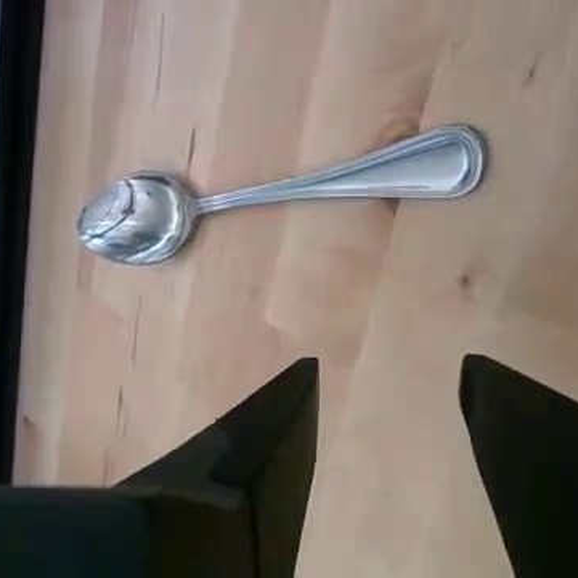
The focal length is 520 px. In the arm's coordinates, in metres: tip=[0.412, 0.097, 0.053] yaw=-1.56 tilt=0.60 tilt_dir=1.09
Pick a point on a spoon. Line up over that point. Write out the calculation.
Spoon: at (286, 188)
Where the gripper would land: (477, 343)
Error right in the image ≈ -0.069 m
Error up in the image ≈ 0.051 m
Image right, in the arm's axes = (cos(yaw), sin(yaw)) = (cos(-1.56), sin(-1.56)) = (0.011, -1.000)
Image up, in the arm's axes = (-sin(yaw), cos(yaw)) = (1.000, 0.011)
Move = error right × image right + error up × image up = -0.069 × (0.011, -1.000) + 0.051 × (1.000, 0.011) = (0.050, 0.070) m
Target = tip + move = (0.412, 0.097) + (0.050, 0.070) = (0.462, 0.167) m
Distance to move = √(0.050² + 0.070²) = 0.086 m
Lined up already (within 0.02 m)? 0.086 ≥ 0.02, so no
